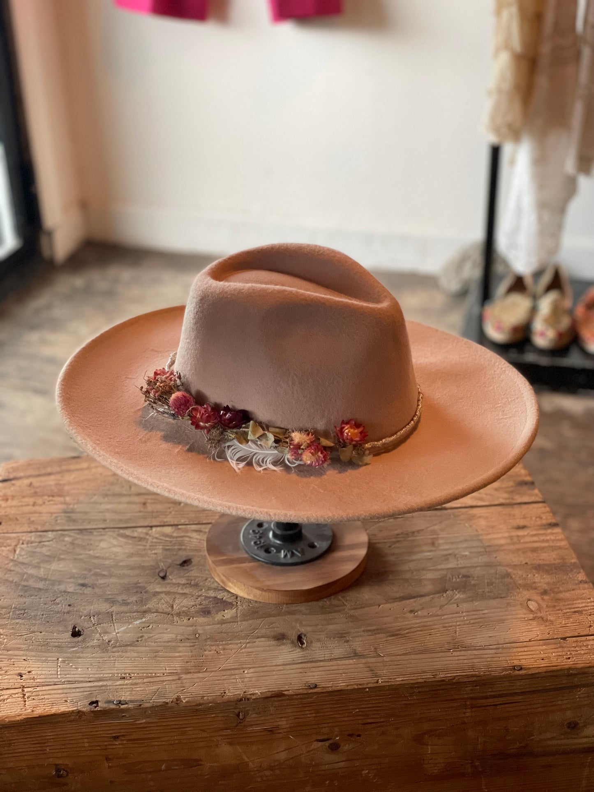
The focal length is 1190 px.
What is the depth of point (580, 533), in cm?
152.9
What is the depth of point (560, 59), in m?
1.565
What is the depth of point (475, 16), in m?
2.038
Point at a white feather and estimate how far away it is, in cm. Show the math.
Position in the image: (253, 456)
Edge pixels: (216, 451), (302, 463)
Span in the image = √((302 - 216)² + (463 - 451)²) = 87 px
Actual span ≈ 7.0 cm
Depth = focal length · actual span / span in the image = 1190 · 7.0 / 87 = 95.7 cm
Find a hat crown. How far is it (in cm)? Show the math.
Position in the image: (299, 341)
Edge pixels: (187, 305), (415, 382)
Span in the image = √((415 - 187)² + (382 - 305)²) = 241 px
Actual span ≈ 19.1 cm
Depth = focal length · actual span / span in the image = 1190 · 19.1 / 241 = 94.3 cm
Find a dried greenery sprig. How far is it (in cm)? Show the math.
Position in the image: (251, 432)
Edge pixels: (145, 398), (368, 463)
Span in the image = √((368 - 145)² + (463 - 398)²) = 232 px
Actual span ≈ 18.6 cm
Depth = focal length · actual span / span in the image = 1190 · 18.6 / 232 = 95.4 cm
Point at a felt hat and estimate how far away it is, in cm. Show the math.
Position in the image: (294, 394)
Edge pixels: (61, 379), (536, 418)
Span in the image = √((536 - 61)² + (418 - 379)²) = 477 px
Actual span ≈ 38.4 cm
Depth = focal length · actual span / span in the image = 1190 · 38.4 / 477 = 95.8 cm
